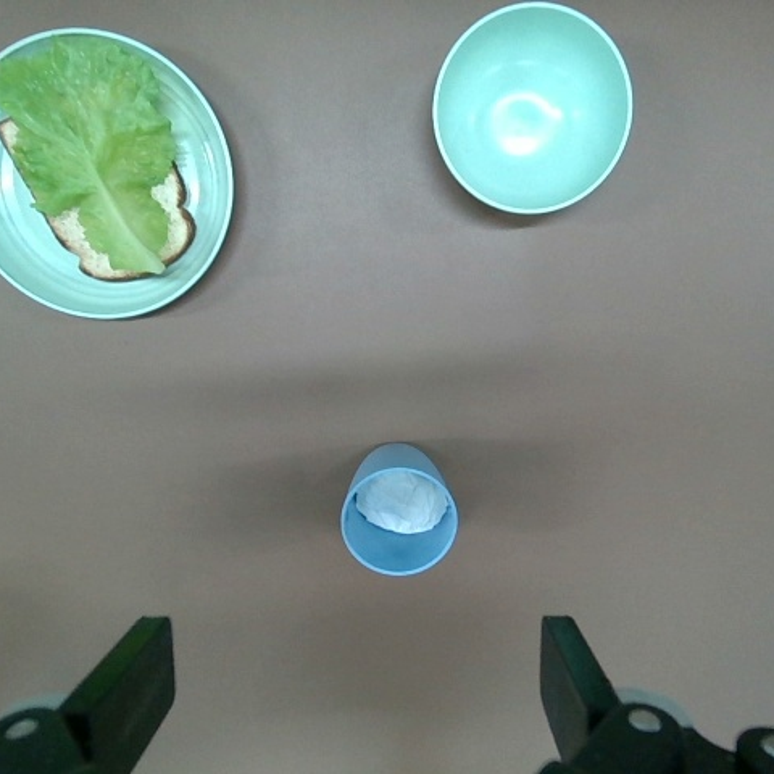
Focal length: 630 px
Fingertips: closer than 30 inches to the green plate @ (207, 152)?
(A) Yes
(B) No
(A)
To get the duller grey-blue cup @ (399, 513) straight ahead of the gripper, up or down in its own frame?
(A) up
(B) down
(B)
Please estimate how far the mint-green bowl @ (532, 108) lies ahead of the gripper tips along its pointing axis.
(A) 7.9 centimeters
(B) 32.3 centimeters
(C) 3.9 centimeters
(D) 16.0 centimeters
(B)
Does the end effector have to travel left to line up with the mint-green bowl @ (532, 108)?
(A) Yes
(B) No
(B)
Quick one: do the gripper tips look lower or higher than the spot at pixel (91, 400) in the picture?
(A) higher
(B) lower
(B)
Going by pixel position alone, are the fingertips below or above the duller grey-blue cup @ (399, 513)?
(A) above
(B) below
(B)
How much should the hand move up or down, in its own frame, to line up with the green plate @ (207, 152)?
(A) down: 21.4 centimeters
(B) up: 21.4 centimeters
(B)
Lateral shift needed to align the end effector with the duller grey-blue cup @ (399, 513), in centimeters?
Right: 1.0 centimeters.
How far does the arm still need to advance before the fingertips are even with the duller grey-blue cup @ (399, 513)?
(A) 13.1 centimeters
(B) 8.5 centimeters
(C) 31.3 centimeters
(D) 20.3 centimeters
(C)
